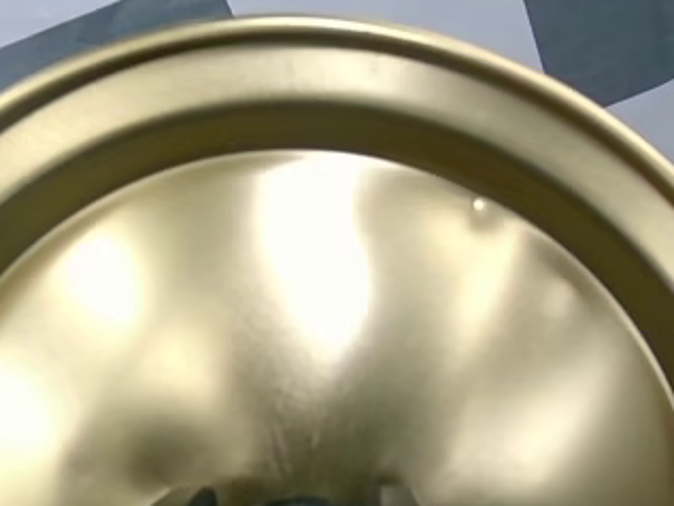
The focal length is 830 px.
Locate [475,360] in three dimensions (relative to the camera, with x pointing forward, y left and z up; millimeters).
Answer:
(149, -25, -20)

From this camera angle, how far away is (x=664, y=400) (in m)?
0.148

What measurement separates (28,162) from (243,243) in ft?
0.130

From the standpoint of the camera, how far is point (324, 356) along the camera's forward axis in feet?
0.489

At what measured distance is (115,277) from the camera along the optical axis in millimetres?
153

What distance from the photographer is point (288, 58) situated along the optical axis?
5.90 inches

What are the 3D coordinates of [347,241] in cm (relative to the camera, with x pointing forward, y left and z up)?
(15.2, -0.2, 0.2)

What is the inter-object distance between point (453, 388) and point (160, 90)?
0.074 metres

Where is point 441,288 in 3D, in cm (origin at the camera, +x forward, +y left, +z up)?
(15.0, -1.9, -0.7)

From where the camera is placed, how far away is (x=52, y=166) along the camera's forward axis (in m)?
0.149

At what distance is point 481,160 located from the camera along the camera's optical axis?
14.9 centimetres

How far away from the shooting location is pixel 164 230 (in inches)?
6.06

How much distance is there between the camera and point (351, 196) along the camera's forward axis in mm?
153

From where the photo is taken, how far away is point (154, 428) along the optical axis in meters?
0.149

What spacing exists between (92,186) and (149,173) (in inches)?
0.41

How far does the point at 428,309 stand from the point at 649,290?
0.040 m

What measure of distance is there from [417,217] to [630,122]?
405 mm

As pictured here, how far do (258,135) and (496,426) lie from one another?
6.8cm
